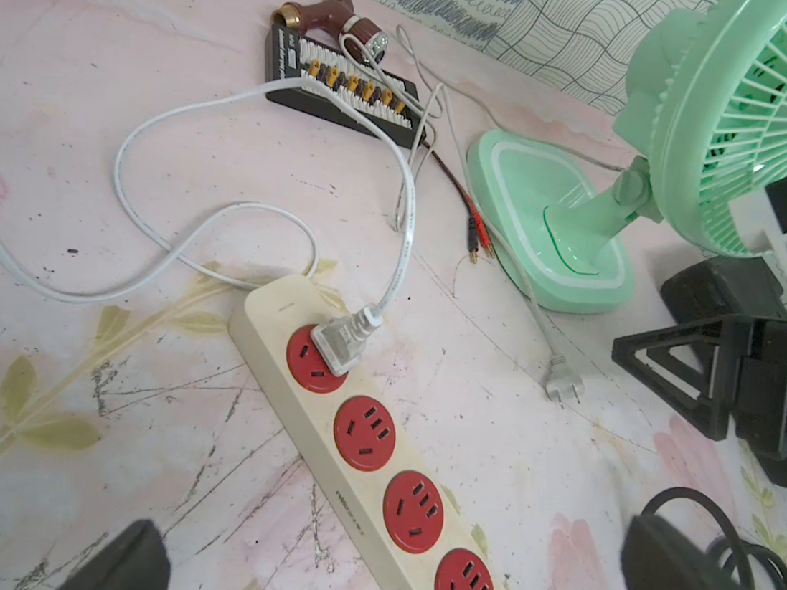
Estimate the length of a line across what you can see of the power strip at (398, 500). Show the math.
Real span ≈ 5.1 cm
Endpoints: (348, 531), (433, 480)
Span in pixels = √((433 − 348)² + (531 − 480)²) = 99 px
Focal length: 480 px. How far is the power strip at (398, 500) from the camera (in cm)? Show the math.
Depth = focal length × real span ÷ span in pixels = 480 × 5.1 ÷ 99 = 24.7 cm
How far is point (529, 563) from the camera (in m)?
0.311
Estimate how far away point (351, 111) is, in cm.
40.0
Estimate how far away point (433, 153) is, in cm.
45.9
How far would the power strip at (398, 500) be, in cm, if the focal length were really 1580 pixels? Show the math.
Depth = focal length × real span ÷ span in pixels = 1580 × 5.1 ÷ 99 = 81.4 cm
